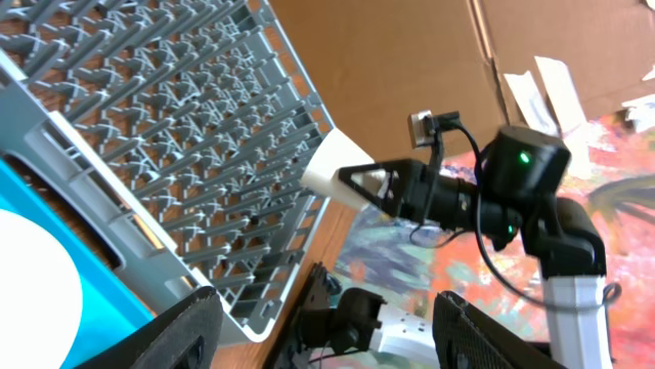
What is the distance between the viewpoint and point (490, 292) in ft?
3.063

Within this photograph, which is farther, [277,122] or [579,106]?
[579,106]

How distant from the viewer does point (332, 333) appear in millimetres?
499

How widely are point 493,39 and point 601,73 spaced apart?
0.780 ft

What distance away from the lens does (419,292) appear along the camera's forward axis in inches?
39.81

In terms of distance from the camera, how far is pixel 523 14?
2.340 feet

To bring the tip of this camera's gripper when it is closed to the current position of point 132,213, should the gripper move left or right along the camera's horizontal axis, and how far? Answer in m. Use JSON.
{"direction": "left", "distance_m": 0.190}

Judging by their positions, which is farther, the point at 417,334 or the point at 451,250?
the point at 451,250

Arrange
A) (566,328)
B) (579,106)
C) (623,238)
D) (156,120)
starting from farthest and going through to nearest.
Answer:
(623,238)
(579,106)
(156,120)
(566,328)

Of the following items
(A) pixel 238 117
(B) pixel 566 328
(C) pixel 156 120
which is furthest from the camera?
(A) pixel 238 117

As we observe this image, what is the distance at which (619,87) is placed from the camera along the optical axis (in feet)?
2.357

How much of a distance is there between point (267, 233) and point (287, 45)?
0.365 meters

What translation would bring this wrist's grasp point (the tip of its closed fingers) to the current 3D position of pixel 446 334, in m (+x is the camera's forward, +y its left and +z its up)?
(-0.009, -0.032, -0.005)

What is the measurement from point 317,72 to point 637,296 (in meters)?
1.015

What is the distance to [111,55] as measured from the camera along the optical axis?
41.6 centimetres

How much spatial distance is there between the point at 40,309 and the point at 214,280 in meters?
0.190

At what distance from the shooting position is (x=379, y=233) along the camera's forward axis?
101.5cm

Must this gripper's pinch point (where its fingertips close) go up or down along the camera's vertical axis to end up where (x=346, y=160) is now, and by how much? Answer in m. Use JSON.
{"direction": "up", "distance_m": 0.062}

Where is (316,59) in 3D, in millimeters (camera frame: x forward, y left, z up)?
(881, 33, 332)

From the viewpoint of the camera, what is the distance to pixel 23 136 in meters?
0.289

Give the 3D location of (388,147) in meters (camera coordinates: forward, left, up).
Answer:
(0.926, -0.165, 0.106)

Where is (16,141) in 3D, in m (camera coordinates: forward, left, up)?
(0.294, 0.279, 0.039)

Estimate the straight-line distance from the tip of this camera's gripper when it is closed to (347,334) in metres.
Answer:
0.433

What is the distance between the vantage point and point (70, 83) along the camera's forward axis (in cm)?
35.9

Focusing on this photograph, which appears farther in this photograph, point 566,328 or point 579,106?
point 579,106

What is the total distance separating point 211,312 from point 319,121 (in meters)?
0.670

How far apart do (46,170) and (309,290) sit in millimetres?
452
